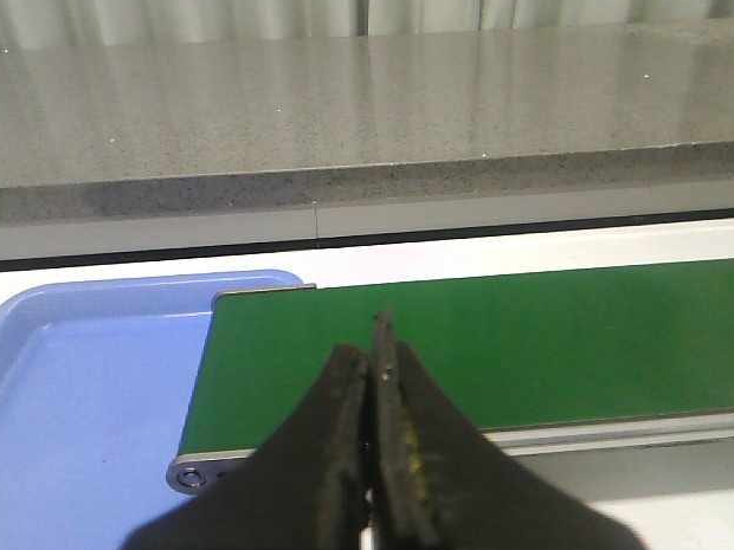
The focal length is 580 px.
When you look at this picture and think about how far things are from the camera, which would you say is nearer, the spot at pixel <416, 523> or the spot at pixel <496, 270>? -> The nearer one is the spot at pixel <416, 523>.
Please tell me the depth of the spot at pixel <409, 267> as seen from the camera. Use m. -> Depth: 0.589 meters.
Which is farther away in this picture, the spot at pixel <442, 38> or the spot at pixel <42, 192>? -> The spot at pixel <442, 38> is further.
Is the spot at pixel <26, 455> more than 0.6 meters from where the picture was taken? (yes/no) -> No.
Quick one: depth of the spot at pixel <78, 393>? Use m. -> About 0.450 meters.
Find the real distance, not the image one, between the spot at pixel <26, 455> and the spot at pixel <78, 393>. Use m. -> approx 0.059 meters
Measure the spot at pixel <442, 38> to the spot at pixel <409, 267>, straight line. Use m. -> About 0.649 meters, straight-line.
